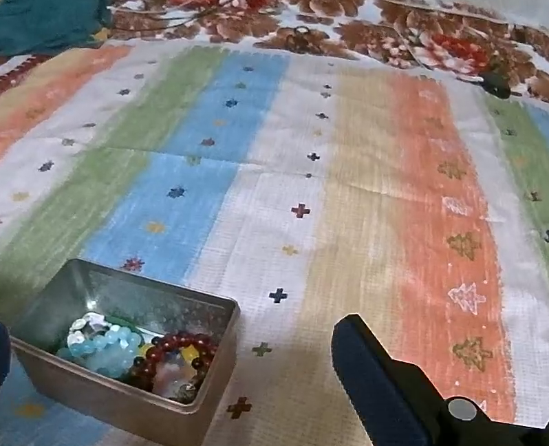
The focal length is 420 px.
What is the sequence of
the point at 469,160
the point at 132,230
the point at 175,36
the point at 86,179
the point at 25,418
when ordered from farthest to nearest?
the point at 175,36 → the point at 469,160 → the point at 86,179 → the point at 132,230 → the point at 25,418

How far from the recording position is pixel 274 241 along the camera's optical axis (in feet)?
1.385

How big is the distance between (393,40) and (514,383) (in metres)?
0.765

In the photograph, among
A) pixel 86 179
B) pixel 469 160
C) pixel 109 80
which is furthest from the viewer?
pixel 109 80

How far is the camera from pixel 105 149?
0.528 metres

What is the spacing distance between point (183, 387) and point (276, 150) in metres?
0.335

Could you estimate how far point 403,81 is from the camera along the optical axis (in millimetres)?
741

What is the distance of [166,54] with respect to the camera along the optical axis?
2.558ft

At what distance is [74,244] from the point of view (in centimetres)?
39.5

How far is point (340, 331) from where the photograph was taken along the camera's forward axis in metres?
0.116

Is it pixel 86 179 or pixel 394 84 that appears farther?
pixel 394 84

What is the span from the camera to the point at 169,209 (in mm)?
447

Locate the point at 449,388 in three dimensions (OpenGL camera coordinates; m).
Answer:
(0.149, -0.132, -0.307)

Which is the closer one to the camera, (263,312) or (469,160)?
(263,312)

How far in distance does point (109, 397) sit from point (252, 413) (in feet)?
0.339

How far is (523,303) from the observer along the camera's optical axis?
1.240ft

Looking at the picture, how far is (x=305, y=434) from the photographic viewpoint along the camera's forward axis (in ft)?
0.897

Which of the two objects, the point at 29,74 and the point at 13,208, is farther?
the point at 29,74

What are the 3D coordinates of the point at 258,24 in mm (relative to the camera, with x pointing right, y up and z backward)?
(-21, 456, -906)

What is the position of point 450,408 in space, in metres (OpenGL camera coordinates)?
(0.039, -0.038, -0.078)

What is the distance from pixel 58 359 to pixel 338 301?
237 mm

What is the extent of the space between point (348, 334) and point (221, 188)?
379mm

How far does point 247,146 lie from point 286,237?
17.2cm
